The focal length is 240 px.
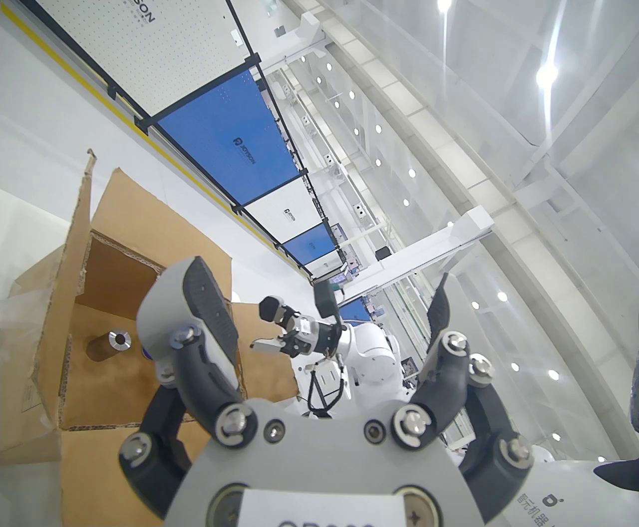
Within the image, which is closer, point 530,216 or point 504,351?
point 530,216

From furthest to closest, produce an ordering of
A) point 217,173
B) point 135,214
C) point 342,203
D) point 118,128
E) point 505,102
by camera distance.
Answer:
point 342,203
point 505,102
point 217,173
point 118,128
point 135,214

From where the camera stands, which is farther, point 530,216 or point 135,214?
point 530,216

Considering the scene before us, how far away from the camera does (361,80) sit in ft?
22.737

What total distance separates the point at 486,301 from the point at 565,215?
2871 millimetres

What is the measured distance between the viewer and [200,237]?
0.505 m

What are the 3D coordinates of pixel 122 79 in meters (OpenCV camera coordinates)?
(-1.533, -1.394, 1.652)

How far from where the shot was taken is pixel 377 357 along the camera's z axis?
446 mm

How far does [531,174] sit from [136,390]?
6.238m

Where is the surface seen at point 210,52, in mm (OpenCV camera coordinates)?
(-892, -1649, 1754)

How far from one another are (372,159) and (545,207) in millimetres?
5184

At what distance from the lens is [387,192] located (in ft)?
26.668

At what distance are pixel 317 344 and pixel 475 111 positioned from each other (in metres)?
6.393

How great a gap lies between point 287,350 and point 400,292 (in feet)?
25.794

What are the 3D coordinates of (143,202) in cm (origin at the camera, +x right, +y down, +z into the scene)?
(-30.2, -10.2, 38.4)

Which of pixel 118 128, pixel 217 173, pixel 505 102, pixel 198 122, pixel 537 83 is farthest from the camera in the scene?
pixel 505 102

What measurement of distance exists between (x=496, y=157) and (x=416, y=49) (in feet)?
10.246

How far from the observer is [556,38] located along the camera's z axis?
293.8cm

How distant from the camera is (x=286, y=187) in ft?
11.149

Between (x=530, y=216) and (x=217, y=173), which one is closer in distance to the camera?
(x=217, y=173)

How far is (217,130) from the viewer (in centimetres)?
230.6

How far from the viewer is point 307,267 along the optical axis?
5.897 metres

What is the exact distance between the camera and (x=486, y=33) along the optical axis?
12.502ft
